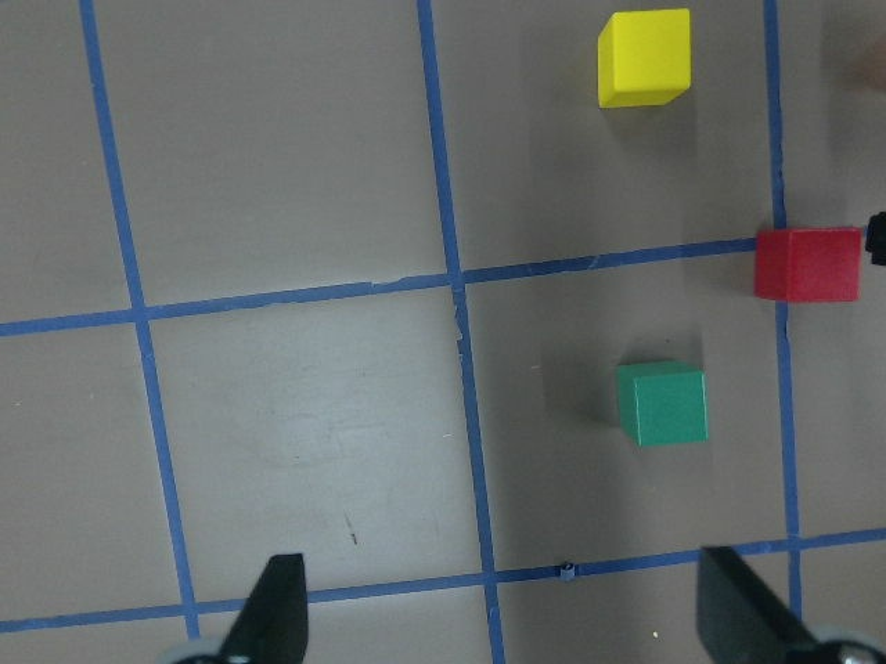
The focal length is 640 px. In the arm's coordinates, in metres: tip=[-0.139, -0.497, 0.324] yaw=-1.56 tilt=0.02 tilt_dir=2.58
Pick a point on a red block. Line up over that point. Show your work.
Red block: at (805, 263)
Going straight down, the gripper lands at: (467, 358)
Offset right in the image ≈ 0.224 m
Offset up in the image ≈ 0.072 m
Image right, in the arm's axes = (cos(yaw), sin(yaw)) = (cos(-1.56), sin(-1.56)) = (0.011, -1.000)
Image up, in the arm's axes = (-sin(yaw), cos(yaw)) = (1.000, 0.011)
Move = offset right × image right + offset up × image up = 0.224 × (0.011, -1.000) + 0.072 × (1.000, 0.011) = (0.074, -0.223) m
Goal = tip + move = (-0.139, -0.497) + (0.074, -0.223) = (-0.065, -0.720) m
Distance to move = √(0.074² + (-0.223)²) = 0.235 m
Already lined up (within 0.02 m)? 0.235 ≥ 0.02, so no
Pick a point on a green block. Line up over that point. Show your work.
Green block: at (662, 400)
Going straight down, the gripper lands at: (467, 358)
Offset right in the image ≈ 0.133 m
Offset up in the image ≈ -0.021 m
Image right, in the arm's axes = (cos(yaw), sin(yaw)) = (cos(-1.56), sin(-1.56)) = (0.011, -1.000)
Image up, in the arm's axes = (-sin(yaw), cos(yaw)) = (1.000, 0.011)
Move = offset right × image right + offset up × image up = 0.133 × (0.011, -1.000) + (-0.021) × (1.000, 0.011) = (-0.020, -0.133) m
Goal = tip + move = (-0.139, -0.497) + (-0.020, -0.133) = (-0.159, -0.630) m
Distance to move = √((-0.020)² + (-0.133)²) = 0.134 m
Already lined up (within 0.02 m)? 0.134 ≥ 0.02, so no
